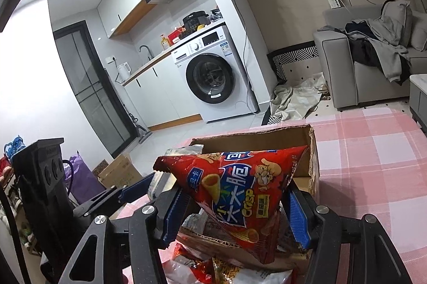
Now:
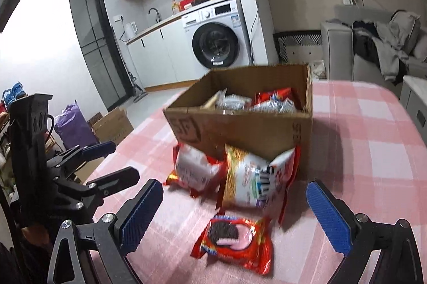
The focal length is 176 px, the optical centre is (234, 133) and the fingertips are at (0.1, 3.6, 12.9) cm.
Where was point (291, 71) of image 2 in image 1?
[291, 134]
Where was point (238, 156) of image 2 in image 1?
[226, 277]
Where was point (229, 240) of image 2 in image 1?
out of view
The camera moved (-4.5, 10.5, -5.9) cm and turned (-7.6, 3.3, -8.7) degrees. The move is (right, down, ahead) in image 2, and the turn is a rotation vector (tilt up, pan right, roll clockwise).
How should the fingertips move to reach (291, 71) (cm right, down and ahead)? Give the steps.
Match in image 1: (291, 134)
Lens distortion: too large to triangulate
Depth by eye ~ 31.2 cm
Right of the camera ~ 10.9 cm
Down from the camera ~ -12.0 cm
From the fingertips = (right, down, depth) - fingertips = (10.9, -12.0, 31.2) - (0.1, 3.6, 12.9) = (10.8, -15.6, 18.3) cm
Between the fingers? no
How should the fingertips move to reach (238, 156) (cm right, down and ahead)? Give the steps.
Match in image 1: (226, 277)
Lens distortion: too large to triangulate
Depth by eye ~ 22.1 cm
Right of the camera = (x - centre x) * depth / focal length = (238 - 234) * 22.1 / 176 = 0.5 cm
Down from the camera = (y - centre y) * depth / focal length = (156 - 133) * 22.1 / 176 = 2.9 cm
From the fingertips = (right, down, depth) - fingertips = (0.5, 2.9, 22.1) - (0.1, 3.6, 12.9) = (0.4, -0.7, 9.2) cm
Between the fingers? no
